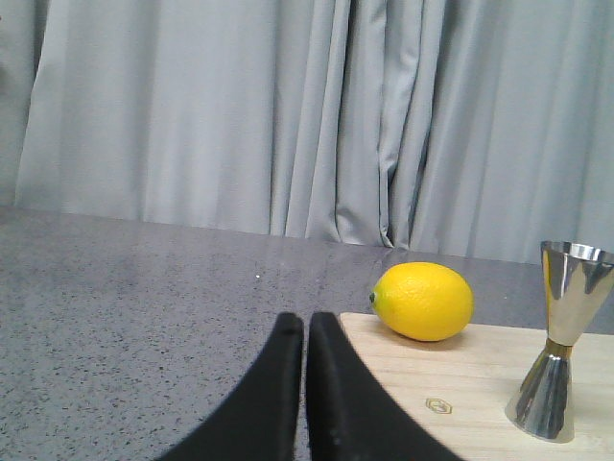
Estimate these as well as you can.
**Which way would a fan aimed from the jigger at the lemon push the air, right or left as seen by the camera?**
left

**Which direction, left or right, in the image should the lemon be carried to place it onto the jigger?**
right

